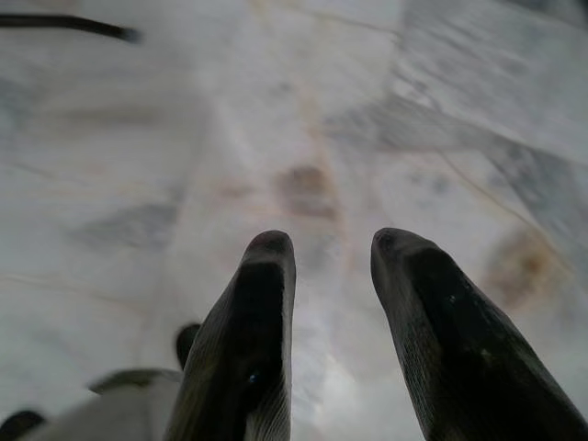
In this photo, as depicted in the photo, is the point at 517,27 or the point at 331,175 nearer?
the point at 331,175

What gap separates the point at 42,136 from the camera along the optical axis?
31.72 inches

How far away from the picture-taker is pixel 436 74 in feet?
2.60

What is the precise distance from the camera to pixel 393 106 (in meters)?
0.76

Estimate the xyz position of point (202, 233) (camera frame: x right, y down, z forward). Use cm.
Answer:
(-17.1, 3.1, 68.7)

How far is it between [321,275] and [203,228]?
0.770 feet

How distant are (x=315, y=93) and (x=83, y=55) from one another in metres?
0.54

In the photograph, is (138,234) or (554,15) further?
(554,15)

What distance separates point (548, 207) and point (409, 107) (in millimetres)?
353

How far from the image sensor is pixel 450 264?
0.08 m

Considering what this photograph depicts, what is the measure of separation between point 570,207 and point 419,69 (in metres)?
0.43

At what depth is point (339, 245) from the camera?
2.272ft

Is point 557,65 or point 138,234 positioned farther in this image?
point 557,65

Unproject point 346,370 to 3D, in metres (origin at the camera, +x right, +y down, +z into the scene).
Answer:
(0.091, 0.271, 0.653)

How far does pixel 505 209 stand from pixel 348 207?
32.5cm

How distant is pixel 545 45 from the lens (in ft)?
2.74

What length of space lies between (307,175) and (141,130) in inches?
14.87

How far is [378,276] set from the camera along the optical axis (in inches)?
4.01

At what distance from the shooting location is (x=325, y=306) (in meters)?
0.67

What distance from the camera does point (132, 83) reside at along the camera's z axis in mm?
824

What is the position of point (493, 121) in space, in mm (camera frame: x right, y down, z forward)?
(425, -204, 790)
